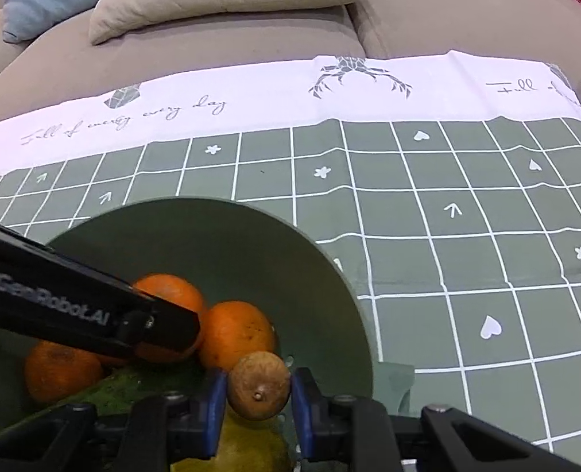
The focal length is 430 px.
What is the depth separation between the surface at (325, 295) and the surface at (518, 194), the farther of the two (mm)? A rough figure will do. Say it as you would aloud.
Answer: one hundred twenty-four millimetres
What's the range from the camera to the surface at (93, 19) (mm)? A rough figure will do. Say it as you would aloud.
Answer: six hundred nine millimetres
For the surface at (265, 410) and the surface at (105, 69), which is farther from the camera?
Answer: the surface at (105, 69)
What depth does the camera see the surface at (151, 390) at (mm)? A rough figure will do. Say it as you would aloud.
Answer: one hundred eighty-seven millimetres
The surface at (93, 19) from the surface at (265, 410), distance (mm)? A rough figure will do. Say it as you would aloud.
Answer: seven hundred nineteen millimetres
